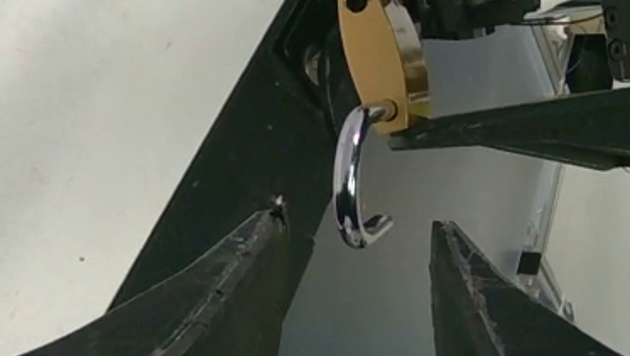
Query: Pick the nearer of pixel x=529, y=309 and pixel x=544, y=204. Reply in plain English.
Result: Of pixel x=529, y=309 and pixel x=544, y=204, nearest the camera position is pixel x=529, y=309.
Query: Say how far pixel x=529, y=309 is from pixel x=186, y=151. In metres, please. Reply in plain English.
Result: The straight-line distance between pixel x=529, y=309 and pixel x=186, y=151 is 0.370 m.
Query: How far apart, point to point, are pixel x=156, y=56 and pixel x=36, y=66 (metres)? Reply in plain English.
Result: The segment joining pixel x=156, y=56 and pixel x=36, y=66 has a length of 0.077 m.
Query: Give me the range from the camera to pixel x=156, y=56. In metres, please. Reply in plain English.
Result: The distance between the lens and pixel x=156, y=56 is 0.426 m.
